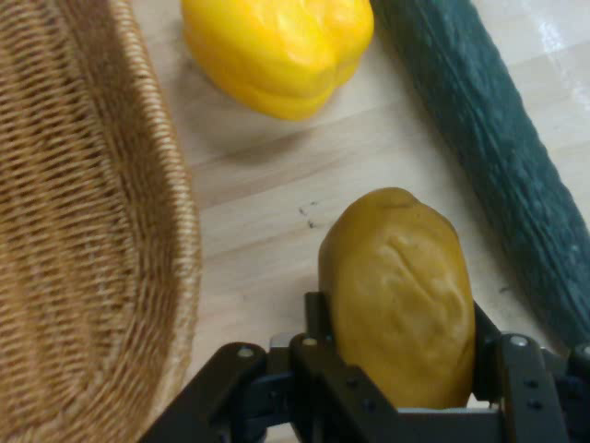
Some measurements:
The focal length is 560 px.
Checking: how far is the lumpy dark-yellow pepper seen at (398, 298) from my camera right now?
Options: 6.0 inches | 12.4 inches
6.0 inches
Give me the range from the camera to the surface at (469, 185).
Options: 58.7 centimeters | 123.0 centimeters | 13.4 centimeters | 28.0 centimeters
28.0 centimeters
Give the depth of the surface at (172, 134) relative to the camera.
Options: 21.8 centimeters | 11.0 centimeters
21.8 centimeters
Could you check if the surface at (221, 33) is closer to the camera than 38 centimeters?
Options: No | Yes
Yes
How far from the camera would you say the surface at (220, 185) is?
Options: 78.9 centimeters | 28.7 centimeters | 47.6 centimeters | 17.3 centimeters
28.7 centimeters
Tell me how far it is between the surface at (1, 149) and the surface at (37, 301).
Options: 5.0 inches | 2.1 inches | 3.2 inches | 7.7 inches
3.2 inches
